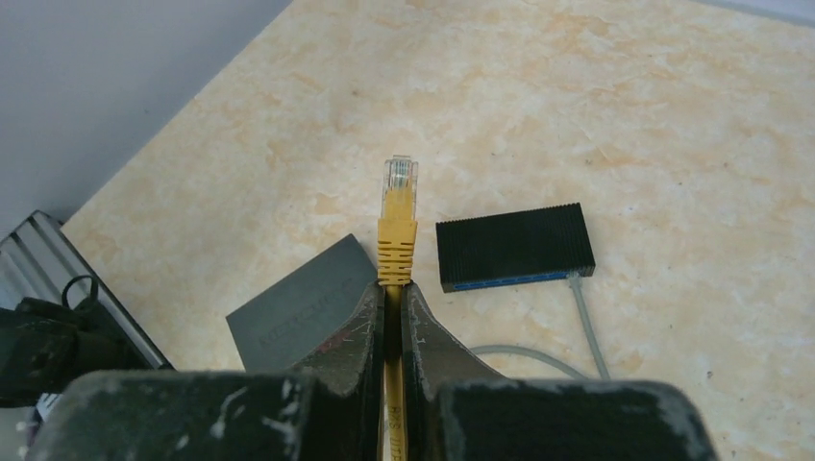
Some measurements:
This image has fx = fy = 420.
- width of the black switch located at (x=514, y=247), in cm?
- 6.9 cm
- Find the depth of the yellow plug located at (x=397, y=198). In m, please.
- 0.137 m
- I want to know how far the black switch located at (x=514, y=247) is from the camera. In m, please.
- 0.389 m
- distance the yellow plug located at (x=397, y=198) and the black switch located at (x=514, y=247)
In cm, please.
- 27.4 cm
